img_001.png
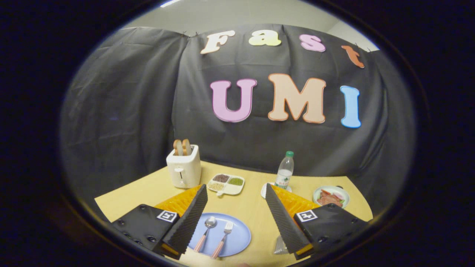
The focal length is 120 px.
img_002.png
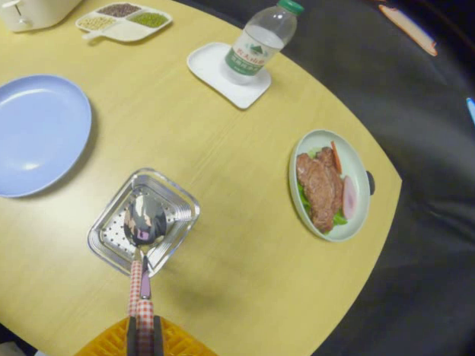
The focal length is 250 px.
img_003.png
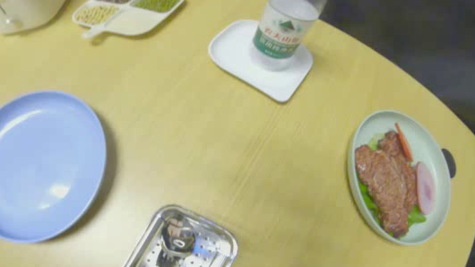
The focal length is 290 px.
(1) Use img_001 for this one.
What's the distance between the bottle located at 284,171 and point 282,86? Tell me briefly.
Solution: It comes to 52 centimetres.
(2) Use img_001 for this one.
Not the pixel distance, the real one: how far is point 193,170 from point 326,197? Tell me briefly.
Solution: Around 60 centimetres, point to point.
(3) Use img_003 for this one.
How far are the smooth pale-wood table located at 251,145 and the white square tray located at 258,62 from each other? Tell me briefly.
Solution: Looks like 15 centimetres.
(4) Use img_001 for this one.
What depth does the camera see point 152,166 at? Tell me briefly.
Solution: Its depth is about 75 centimetres.
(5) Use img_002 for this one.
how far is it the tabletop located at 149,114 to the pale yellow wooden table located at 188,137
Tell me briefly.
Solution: I'd say 7 centimetres.
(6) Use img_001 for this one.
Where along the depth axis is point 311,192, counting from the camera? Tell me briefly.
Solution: Roughly 46 centimetres from the viewpoint.
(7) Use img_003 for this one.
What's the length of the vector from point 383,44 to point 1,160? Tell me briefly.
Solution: Around 71 centimetres, point to point.
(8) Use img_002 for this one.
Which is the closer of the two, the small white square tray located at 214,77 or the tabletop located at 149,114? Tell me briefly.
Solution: the tabletop
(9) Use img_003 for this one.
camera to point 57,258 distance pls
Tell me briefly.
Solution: Looks like 27 centimetres.
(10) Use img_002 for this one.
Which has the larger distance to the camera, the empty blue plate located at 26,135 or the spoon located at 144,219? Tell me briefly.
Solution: the empty blue plate
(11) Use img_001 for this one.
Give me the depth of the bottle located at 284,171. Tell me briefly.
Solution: It's roughly 44 centimetres from the lens.
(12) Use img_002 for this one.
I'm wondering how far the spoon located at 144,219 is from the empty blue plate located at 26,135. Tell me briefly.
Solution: About 25 centimetres, straight-line.
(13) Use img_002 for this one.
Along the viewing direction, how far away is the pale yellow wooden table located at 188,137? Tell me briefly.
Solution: It's roughly 36 centimetres from the lens.
